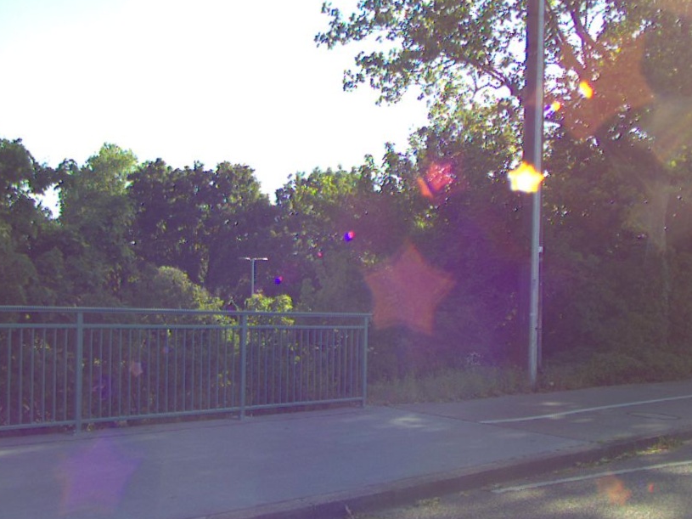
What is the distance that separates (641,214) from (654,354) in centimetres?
326

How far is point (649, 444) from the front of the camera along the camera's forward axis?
11189 millimetres

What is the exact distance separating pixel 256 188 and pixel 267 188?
0.76m

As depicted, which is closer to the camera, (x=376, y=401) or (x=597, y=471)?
(x=597, y=471)

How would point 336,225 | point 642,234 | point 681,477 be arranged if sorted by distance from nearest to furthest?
point 681,477
point 336,225
point 642,234

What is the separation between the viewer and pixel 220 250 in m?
61.7

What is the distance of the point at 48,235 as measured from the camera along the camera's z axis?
12156 mm

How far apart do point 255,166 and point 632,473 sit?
62.0 metres

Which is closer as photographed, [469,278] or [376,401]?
[376,401]

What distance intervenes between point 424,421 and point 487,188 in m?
8.94

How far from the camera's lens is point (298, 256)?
5486cm

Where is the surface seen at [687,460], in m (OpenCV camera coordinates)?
(3.65, 2.13, 9.88)

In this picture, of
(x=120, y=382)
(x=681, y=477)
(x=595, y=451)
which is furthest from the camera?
(x=120, y=382)

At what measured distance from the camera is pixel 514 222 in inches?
764

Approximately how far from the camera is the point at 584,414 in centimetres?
1285

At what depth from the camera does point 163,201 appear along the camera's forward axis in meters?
63.6

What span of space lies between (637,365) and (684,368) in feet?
7.97

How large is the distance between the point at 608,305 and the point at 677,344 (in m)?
2.37

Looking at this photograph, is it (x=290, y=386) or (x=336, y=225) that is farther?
(x=336, y=225)

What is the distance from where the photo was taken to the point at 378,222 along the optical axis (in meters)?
19.9

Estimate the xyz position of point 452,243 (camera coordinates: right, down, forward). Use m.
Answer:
(2.29, -0.32, 19.50)

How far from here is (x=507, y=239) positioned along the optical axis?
64.5 feet

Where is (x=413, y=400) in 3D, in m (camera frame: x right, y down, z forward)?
(1.00, 2.08, 13.13)
